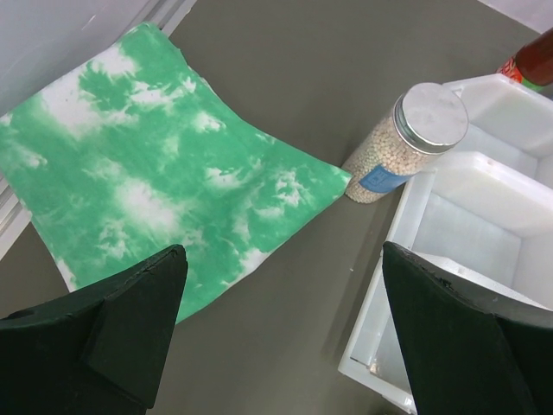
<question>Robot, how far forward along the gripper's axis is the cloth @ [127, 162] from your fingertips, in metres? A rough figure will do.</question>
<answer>0.16 metres</answer>
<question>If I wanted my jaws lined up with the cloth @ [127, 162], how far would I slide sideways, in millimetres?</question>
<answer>Left: 152 millimetres</answer>
